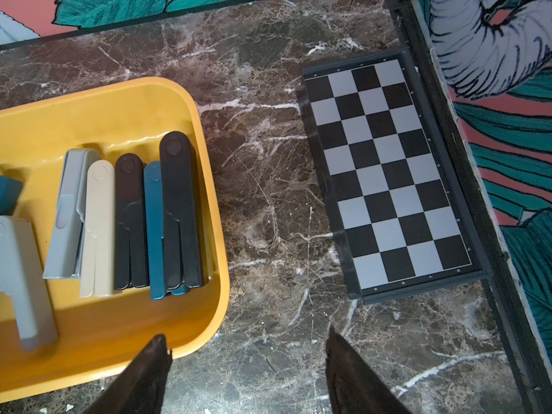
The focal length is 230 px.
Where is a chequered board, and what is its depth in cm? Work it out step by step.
Pixel: (407, 240)
Endpoints: (355, 67), (418, 277)
Apparent size = sqrt((418 - 355)**2 + (277 - 67)**2) = 219 px
Real size ~ 22.4 cm
Distance = focal length * real size / apparent size = 230 * 22.4 / 219 = 23.5 cm
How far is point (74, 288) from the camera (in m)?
0.269
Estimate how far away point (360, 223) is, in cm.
23.8
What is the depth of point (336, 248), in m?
0.270
